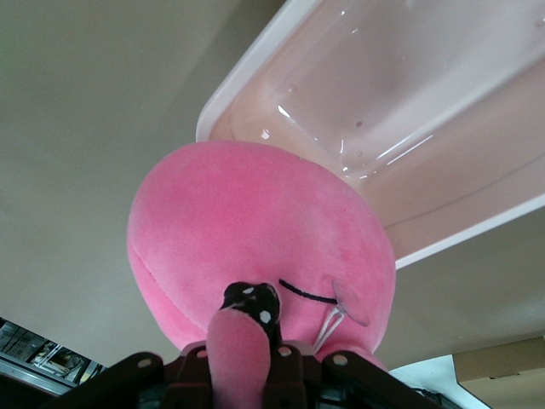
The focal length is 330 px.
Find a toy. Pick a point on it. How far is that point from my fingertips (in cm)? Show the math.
Where the fingertips would meet: at (252, 325), depth ≈ 16.4 cm
Toy: at (227, 212), depth ≈ 16.7 cm
Ahead = object depth − fingertip depth = 16.7 − 16.4 = 0.3 cm
Right of the fingertips ≈ -1.3 cm
Down from the fingertips ≈ -5.6 cm
Total distance = √(ahead² + right² + down²) = √(0.3² + (-1.3)² + (-5.6)²) = 5.8 cm
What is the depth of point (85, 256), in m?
0.672
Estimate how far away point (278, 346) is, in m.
0.122
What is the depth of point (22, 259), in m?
0.724
